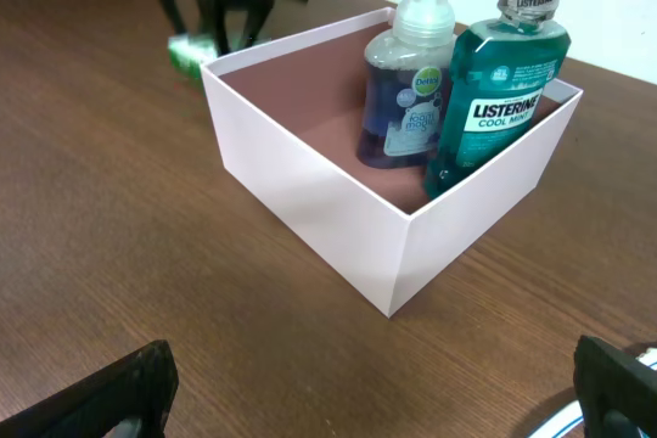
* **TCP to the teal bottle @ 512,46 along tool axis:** 179 mm
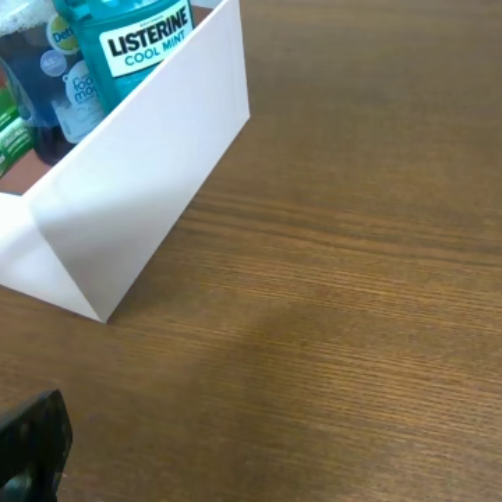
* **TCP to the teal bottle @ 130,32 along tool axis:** 188 mm
